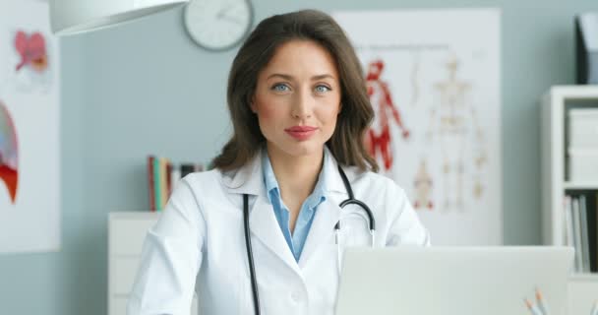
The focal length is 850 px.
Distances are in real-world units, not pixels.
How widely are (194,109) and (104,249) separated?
0.78 m

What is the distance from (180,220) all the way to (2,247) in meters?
2.12

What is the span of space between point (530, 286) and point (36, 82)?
9.71ft

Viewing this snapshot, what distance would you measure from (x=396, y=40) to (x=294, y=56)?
2274 mm

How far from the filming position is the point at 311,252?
5.48 feet

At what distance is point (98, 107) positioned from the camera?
13.3 ft

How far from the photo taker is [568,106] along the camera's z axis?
12.3ft

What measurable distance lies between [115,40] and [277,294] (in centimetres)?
268

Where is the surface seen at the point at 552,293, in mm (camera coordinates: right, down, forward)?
(356, 192, 1199)

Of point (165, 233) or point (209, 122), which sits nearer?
point (165, 233)

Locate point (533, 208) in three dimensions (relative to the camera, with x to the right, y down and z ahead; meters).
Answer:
(1.04, 0.22, 3.77)

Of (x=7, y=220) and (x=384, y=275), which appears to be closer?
(x=384, y=275)

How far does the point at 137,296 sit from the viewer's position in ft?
5.06

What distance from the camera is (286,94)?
1654 millimetres

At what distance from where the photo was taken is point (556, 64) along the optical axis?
12.3ft

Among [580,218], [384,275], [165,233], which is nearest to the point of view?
[384,275]

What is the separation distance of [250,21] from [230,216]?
2334 millimetres

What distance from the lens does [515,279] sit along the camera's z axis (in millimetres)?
1213

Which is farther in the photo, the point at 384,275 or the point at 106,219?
the point at 106,219

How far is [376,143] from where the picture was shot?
3.87 meters

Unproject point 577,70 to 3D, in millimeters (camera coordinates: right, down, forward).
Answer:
(1167, -364, 3568)

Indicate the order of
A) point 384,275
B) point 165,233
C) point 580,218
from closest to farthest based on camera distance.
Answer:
1. point 384,275
2. point 165,233
3. point 580,218

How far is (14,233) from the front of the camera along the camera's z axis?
141 inches
